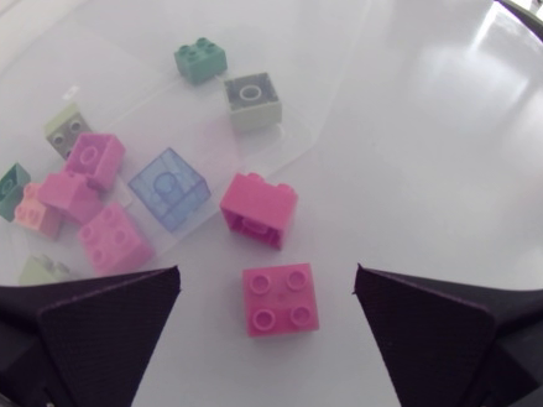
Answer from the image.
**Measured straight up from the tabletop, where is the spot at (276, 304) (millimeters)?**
About 20 mm

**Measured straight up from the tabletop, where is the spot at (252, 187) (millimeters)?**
About 31 mm

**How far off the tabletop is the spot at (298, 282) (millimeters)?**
About 19 mm

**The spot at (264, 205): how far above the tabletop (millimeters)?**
About 31 mm

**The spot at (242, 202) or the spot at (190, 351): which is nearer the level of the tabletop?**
The spot at (190, 351)

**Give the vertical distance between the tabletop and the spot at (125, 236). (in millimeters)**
About 24 mm

